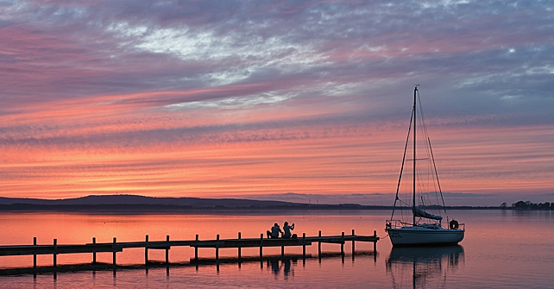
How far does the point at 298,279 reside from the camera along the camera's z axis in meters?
33.8

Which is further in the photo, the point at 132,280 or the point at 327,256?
the point at 327,256

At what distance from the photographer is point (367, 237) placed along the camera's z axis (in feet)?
163

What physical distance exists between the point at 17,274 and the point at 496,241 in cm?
4713

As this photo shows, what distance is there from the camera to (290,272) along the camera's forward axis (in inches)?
1467

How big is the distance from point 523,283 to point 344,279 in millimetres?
8260

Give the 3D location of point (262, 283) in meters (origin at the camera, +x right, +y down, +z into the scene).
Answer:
(-0.65, 6.36, 32.44)

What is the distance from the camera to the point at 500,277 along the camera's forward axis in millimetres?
35741

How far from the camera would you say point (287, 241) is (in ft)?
148

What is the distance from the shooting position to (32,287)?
30.0 metres

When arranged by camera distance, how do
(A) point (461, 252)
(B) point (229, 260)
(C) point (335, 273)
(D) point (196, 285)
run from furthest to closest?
(A) point (461, 252)
(B) point (229, 260)
(C) point (335, 273)
(D) point (196, 285)

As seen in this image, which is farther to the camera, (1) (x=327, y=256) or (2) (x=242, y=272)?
(1) (x=327, y=256)

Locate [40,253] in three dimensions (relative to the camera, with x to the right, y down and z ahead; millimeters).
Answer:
(-12145, 5579, 36184)

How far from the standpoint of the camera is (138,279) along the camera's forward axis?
33.6 m

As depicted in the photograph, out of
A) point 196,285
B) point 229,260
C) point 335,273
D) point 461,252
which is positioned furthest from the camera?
point 461,252

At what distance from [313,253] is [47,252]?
19.7 meters

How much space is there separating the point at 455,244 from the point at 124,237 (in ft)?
117

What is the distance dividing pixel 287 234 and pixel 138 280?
14.7 metres

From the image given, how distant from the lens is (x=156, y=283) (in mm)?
31904

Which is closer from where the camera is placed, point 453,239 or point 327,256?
point 327,256

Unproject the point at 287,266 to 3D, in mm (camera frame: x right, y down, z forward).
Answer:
(612, 6924, 40335)

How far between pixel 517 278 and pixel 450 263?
28.2ft

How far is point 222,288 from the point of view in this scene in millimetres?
30169
